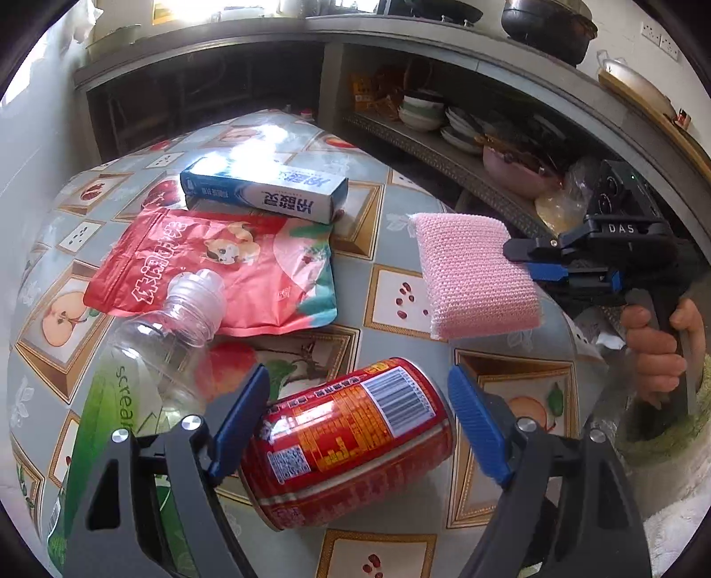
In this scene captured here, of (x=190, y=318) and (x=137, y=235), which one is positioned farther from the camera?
(x=137, y=235)

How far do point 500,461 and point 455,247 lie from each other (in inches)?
5.88

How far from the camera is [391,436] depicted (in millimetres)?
92

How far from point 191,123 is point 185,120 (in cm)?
4.3

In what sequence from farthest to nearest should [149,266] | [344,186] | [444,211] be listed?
1. [444,211]
2. [344,186]
3. [149,266]

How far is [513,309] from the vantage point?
0.516 ft

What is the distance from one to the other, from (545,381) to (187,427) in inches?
9.76

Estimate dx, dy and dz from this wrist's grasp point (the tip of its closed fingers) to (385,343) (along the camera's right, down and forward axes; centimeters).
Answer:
(2.1, -0.4, 6.3)

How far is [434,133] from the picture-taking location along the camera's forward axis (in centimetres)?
83.2

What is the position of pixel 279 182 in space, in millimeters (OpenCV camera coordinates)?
(-71, -108, 232)

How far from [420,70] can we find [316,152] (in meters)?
1.051

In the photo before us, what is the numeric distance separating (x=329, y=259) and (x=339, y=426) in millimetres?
136

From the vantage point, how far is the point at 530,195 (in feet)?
2.055

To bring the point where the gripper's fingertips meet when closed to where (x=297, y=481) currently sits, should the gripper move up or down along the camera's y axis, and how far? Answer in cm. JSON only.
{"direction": "down", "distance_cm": 2.9}

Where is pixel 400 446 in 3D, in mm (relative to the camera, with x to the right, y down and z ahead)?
(17, 55, 92)

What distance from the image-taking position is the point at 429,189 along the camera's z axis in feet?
3.807

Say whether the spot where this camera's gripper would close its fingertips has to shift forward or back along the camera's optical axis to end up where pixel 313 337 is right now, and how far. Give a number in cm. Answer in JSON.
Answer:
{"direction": "forward", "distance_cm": 5.7}

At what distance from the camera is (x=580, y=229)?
131 mm

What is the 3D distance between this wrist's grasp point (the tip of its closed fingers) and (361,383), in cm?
2.2

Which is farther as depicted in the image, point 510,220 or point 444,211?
point 510,220

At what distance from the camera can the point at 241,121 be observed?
1.497ft

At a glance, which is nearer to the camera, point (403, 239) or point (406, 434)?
point (406, 434)

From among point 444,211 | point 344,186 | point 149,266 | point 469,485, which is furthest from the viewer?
point 444,211

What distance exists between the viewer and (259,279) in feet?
0.667

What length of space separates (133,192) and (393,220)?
368 mm

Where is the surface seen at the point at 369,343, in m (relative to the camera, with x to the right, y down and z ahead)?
(0.009, 0.031, 0.191)

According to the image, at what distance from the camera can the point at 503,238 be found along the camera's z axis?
18.8 centimetres
